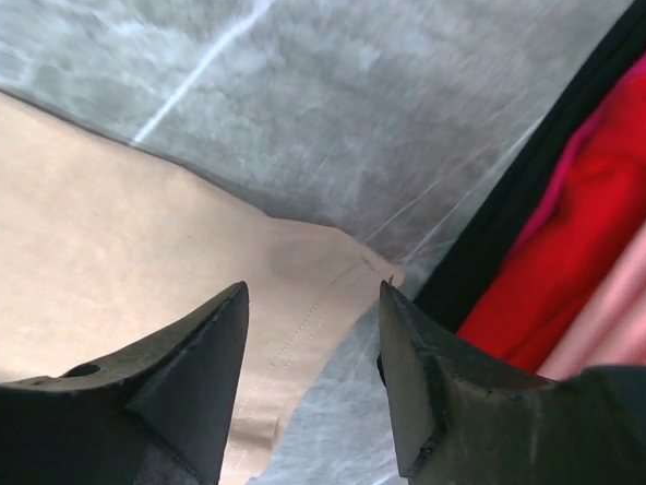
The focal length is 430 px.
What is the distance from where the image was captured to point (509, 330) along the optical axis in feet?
0.555

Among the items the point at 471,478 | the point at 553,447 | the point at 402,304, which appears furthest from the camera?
the point at 402,304

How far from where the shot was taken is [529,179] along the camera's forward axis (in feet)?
0.592

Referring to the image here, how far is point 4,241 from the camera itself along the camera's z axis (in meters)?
0.137

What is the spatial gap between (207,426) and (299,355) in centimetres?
10.4

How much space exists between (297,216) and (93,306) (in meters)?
0.082

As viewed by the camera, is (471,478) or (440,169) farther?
(440,169)

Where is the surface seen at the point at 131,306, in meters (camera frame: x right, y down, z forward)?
(-0.073, 0.024, 0.163)

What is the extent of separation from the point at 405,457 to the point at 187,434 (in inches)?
1.96

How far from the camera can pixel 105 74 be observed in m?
0.123

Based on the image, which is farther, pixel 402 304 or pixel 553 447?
pixel 402 304

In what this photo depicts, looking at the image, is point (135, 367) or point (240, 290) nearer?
point (135, 367)

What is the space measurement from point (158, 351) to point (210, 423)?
1.08 inches

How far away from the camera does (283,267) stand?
0.176 metres

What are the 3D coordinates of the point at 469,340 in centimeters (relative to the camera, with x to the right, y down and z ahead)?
(6.1, 4.1, 17.8)

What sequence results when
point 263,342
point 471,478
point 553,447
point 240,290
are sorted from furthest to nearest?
point 263,342
point 240,290
point 471,478
point 553,447

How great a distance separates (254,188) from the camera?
155mm

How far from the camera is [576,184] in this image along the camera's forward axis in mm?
162

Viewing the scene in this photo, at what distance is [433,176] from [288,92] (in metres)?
0.071

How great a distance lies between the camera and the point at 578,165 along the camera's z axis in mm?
163

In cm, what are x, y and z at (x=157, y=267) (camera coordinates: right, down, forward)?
(-6.1, 0.9, 15.8)

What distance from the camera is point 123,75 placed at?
12.4 cm

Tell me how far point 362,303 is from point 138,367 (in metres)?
0.133
